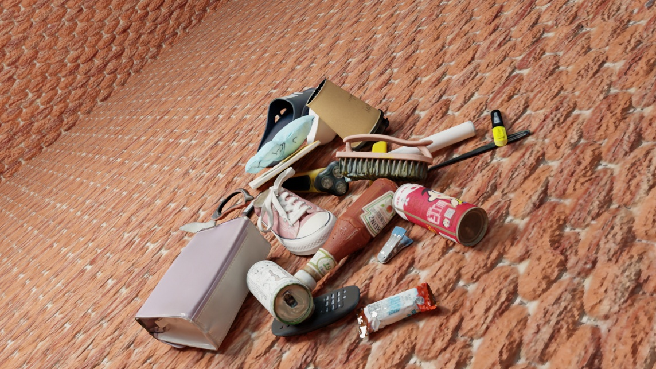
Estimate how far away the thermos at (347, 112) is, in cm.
98.2
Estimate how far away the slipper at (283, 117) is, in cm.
118.6
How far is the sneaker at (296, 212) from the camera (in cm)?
88.5
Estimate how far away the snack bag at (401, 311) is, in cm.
64.5
